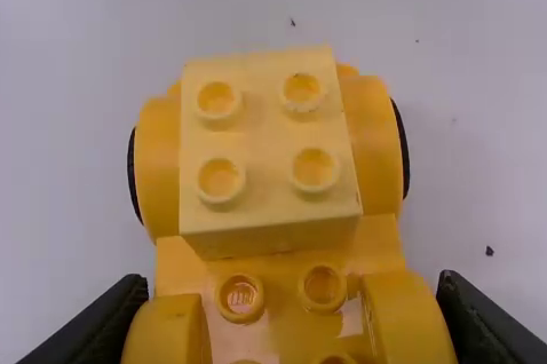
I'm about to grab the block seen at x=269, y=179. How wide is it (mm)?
around 30 mm
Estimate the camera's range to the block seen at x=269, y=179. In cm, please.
around 7.6 cm
